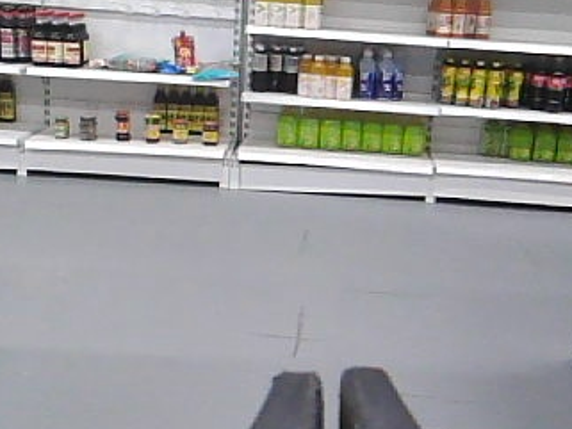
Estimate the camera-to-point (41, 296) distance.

approximately 2.67 meters

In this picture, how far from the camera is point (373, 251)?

approximately 3.23 meters

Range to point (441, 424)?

approximately 2.05 meters

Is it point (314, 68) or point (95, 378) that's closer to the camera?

point (95, 378)

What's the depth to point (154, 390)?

approximately 2.14 meters

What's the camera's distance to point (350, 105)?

approximately 3.89 meters

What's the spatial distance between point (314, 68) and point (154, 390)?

approximately 2.10 meters

